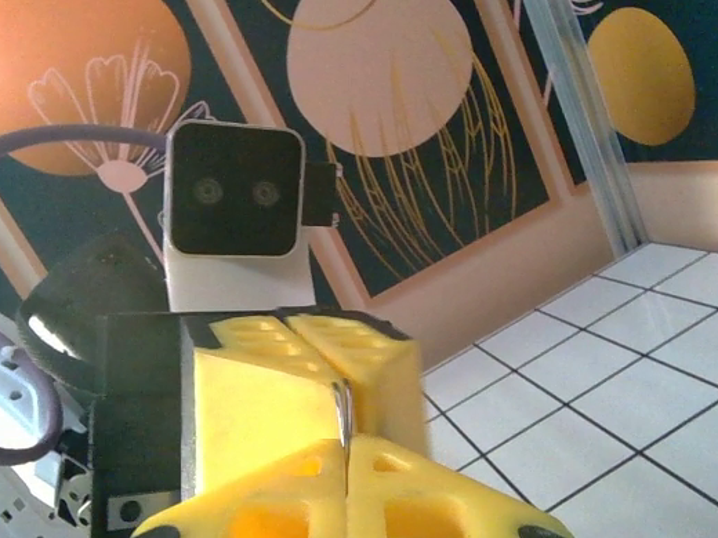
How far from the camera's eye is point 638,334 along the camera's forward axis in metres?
0.614

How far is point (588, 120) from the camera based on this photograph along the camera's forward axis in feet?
2.579

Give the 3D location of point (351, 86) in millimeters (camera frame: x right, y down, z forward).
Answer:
(-10, -242, 720)

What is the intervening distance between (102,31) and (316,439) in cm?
68.6

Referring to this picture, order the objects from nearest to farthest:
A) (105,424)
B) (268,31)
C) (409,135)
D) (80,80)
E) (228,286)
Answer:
(105,424)
(228,286)
(80,80)
(268,31)
(409,135)

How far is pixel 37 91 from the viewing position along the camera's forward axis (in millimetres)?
622

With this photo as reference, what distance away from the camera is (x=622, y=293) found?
0.708 metres

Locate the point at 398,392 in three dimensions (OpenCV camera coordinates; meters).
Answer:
(0.008, 0.024, 0.108)

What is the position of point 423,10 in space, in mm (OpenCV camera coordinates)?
(86, -345, 728)

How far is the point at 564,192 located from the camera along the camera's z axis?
32.32 inches

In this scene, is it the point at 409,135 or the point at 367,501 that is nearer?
the point at 367,501

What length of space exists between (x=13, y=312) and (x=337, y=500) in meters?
0.723

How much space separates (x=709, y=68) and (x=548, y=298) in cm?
36.2

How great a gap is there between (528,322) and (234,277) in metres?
0.629

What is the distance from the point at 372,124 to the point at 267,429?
673mm

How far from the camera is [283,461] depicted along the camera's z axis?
8.1 centimetres

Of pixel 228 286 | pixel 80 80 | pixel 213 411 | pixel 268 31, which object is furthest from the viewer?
pixel 268 31

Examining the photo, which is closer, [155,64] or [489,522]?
[489,522]

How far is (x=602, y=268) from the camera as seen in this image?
792 mm

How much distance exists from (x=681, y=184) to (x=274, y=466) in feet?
2.583

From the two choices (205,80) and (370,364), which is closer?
(370,364)

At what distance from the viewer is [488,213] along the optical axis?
0.795 metres

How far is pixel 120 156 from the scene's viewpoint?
658mm
